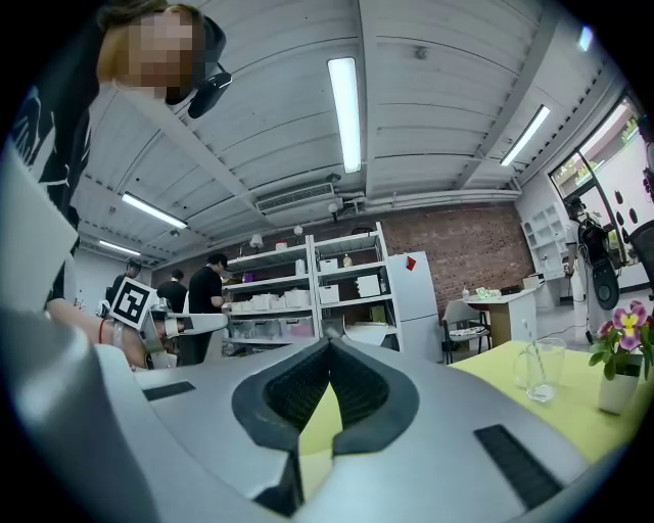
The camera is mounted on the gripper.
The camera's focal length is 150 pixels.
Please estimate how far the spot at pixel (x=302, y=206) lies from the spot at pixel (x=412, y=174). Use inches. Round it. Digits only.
77
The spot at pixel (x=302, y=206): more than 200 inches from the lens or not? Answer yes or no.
no
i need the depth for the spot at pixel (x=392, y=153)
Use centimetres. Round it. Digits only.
186
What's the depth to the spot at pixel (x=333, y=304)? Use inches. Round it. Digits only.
74
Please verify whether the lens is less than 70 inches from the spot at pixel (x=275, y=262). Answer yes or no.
no
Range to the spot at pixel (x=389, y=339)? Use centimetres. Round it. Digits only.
214
